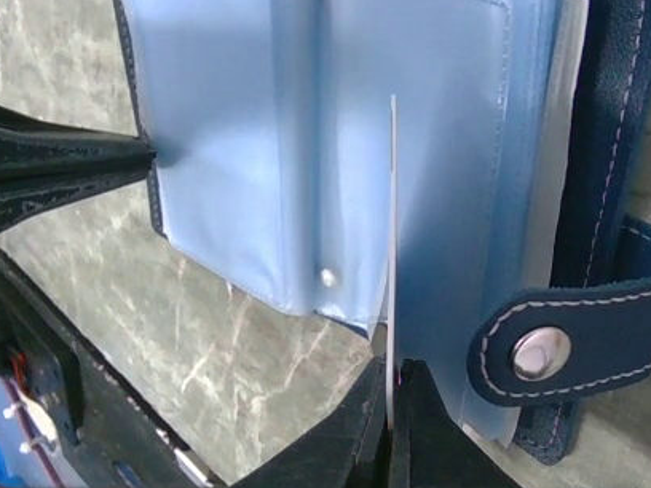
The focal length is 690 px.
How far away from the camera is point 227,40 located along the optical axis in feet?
0.558

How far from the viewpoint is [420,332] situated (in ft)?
0.484

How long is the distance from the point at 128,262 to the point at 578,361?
0.238 meters

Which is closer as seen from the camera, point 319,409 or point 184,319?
point 319,409

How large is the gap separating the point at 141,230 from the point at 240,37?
14.0 cm

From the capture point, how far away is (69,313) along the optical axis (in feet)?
1.311

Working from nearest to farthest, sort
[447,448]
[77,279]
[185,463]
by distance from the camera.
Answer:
[447,448] < [185,463] < [77,279]

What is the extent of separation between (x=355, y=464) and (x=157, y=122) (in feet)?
0.469

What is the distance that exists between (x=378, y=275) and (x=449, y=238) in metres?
0.031

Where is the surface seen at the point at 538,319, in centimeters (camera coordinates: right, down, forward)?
(3.3, 1.2, 10.2)

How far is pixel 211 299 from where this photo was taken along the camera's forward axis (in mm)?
260

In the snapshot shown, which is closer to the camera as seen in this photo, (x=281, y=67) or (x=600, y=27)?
(x=600, y=27)

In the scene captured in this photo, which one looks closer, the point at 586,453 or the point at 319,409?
the point at 586,453

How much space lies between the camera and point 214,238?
0.675 ft

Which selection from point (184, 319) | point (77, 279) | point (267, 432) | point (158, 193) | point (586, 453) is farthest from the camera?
point (77, 279)

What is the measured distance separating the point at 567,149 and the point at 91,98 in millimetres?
220

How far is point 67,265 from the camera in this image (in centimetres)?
37.3

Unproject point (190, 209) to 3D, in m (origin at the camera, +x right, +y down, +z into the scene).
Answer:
(-0.038, -0.010, 0.209)

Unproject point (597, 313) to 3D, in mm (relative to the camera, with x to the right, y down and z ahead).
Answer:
(43, 11, 104)

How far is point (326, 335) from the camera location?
0.209 meters

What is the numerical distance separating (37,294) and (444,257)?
35.3 centimetres

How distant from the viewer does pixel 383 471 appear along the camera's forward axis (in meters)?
0.090

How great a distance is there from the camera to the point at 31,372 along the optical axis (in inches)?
17.88
